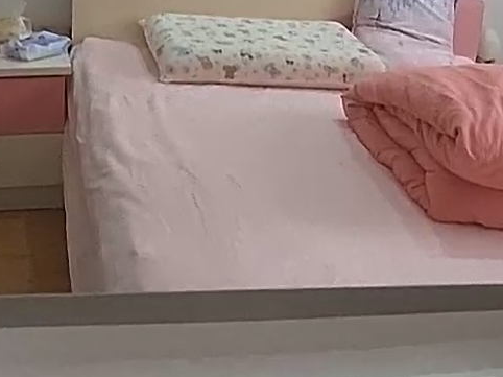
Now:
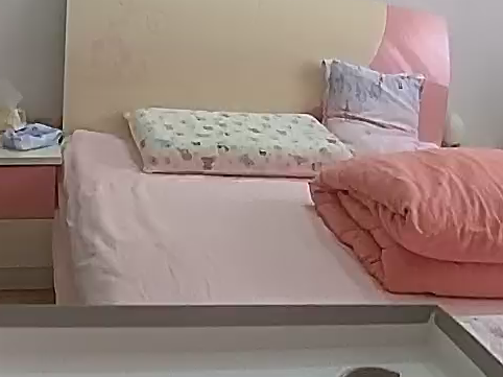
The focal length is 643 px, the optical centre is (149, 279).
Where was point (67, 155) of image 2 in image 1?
[77, 64]
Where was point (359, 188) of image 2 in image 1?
[399, 104]
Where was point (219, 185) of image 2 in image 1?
[244, 97]
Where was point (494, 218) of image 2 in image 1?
out of view
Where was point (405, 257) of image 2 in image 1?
[451, 182]
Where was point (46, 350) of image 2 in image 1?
[28, 362]
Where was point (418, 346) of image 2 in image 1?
out of view
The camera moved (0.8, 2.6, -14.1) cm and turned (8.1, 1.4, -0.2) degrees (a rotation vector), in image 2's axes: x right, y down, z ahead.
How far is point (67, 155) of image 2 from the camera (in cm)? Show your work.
Same point in image 1: (77, 64)
Lens distortion: too large to triangulate
Depth by eye ≈ 196.2 cm
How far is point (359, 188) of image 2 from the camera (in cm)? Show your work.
Same point in image 1: (399, 104)
Lens distortion: too large to triangulate
Depth by eye ≈ 141.4 cm
